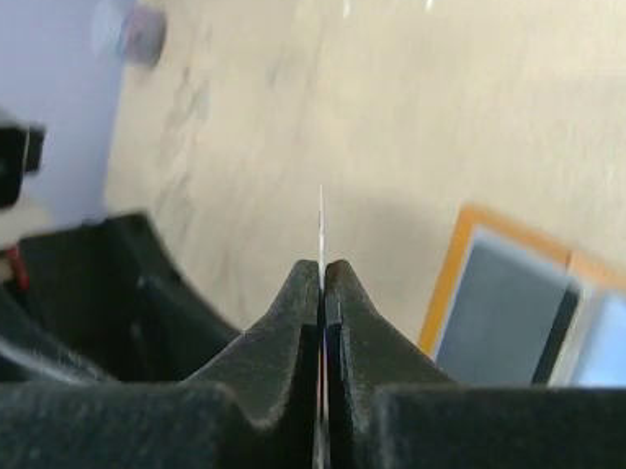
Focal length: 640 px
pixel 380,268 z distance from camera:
334 mm
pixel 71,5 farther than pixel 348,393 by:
607 mm
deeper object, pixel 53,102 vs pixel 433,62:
Pixel 53,102
